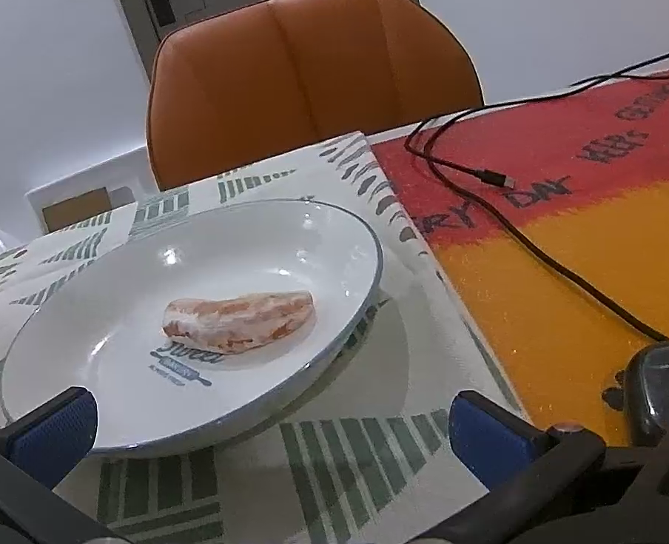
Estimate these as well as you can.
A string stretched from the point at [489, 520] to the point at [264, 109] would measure 75 centimeters.
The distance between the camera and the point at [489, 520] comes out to 7 centimeters.
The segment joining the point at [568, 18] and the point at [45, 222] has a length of 163 centimeters.
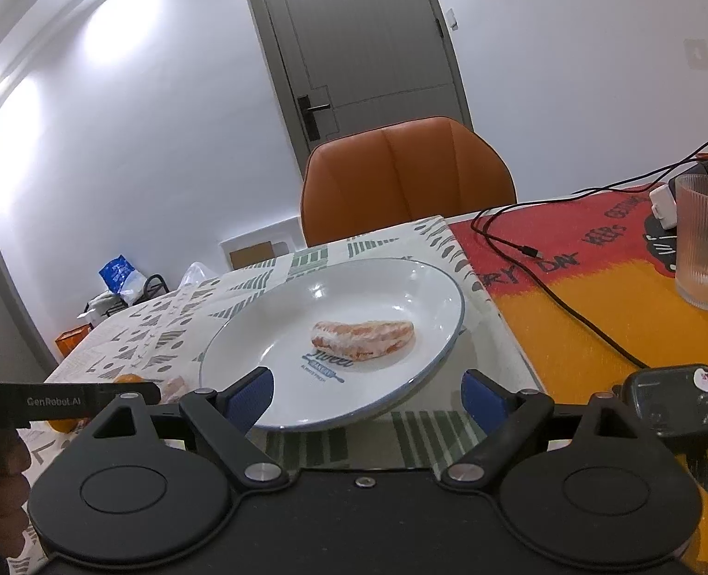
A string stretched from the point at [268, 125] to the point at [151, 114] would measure 69 centimeters.
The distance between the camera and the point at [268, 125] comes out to 153 centimeters.
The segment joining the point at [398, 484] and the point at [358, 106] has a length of 170 centimeters.
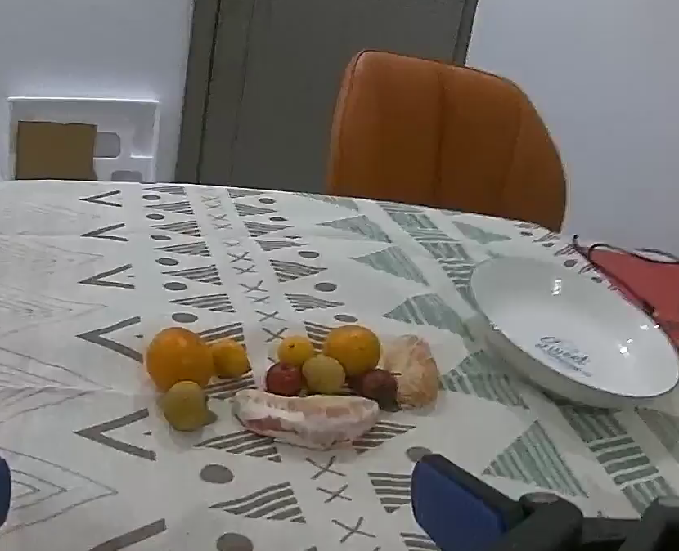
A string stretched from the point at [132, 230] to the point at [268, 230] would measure 13 centimeters.
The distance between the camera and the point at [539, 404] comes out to 43 centimeters.
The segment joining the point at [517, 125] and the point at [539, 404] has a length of 72 centimeters.
